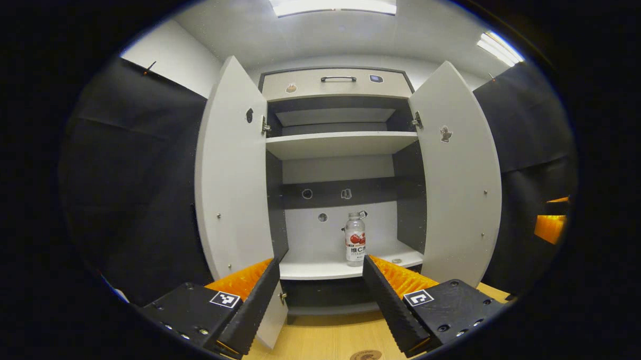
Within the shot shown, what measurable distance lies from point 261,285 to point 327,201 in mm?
569

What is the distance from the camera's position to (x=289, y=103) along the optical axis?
0.47 meters

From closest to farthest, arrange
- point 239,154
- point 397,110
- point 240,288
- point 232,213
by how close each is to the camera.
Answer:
1. point 240,288
2. point 232,213
3. point 239,154
4. point 397,110

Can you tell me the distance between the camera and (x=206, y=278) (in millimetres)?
627

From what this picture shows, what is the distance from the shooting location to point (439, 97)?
294 millimetres

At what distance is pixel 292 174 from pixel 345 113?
336 millimetres

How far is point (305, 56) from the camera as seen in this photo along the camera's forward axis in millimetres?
1524

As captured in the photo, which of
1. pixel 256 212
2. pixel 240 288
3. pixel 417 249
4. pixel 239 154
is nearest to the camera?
pixel 240 288

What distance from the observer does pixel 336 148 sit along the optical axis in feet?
1.80

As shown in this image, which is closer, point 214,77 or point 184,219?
point 184,219

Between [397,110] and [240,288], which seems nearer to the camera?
[240,288]

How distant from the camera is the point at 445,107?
0.931 ft

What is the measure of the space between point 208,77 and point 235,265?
190.8 cm

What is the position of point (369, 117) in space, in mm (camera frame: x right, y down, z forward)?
(197, -287, 620)

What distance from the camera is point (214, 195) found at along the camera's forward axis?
0.657 ft

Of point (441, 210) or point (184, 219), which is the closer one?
point (441, 210)

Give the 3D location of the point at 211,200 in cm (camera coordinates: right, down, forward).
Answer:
(-14.6, 3.1, 19.3)

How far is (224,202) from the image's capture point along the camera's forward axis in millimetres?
224

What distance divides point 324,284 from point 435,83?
0.89 m

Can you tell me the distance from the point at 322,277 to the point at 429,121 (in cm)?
57.0

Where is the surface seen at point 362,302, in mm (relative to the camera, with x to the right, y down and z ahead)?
(149, 494, 438)

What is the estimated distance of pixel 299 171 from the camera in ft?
2.20

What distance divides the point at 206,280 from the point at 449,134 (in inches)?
49.31
